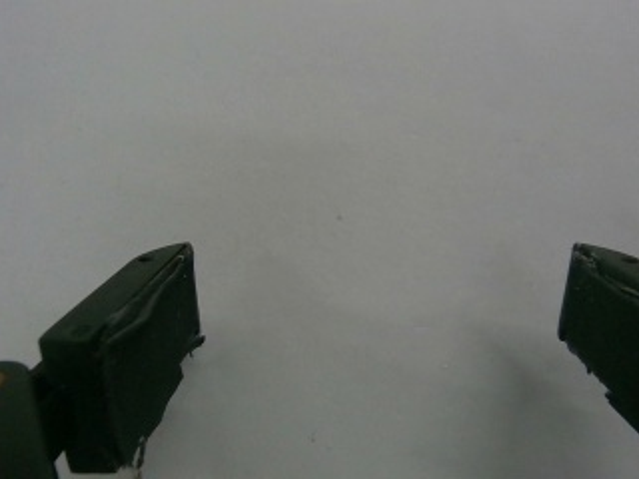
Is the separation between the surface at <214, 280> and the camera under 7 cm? no
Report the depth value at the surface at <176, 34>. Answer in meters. Depth: 0.173 m.
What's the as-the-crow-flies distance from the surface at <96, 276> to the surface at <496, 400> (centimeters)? Around 11.0 cm, point to point.
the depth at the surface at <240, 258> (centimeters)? Its depth is about 12.5 cm.
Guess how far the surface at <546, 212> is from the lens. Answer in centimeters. Maybe 13.6 cm.
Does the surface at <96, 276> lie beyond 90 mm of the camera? yes
